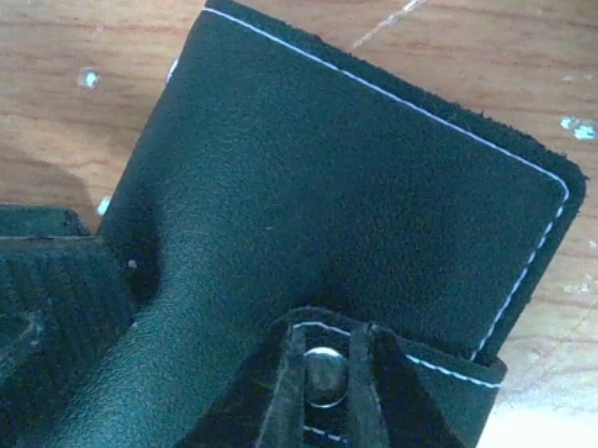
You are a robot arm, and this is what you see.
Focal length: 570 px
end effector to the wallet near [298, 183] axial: 1.5 centimeters
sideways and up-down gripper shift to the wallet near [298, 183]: 0.6 centimeters to the left, 2.3 centimeters up
